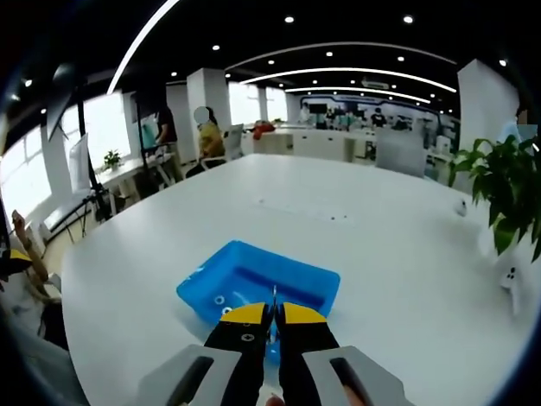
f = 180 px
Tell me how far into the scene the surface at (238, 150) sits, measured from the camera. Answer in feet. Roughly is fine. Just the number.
7

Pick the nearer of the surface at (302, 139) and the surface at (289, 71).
surface at (302, 139)

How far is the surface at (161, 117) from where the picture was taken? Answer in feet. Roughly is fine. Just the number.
6

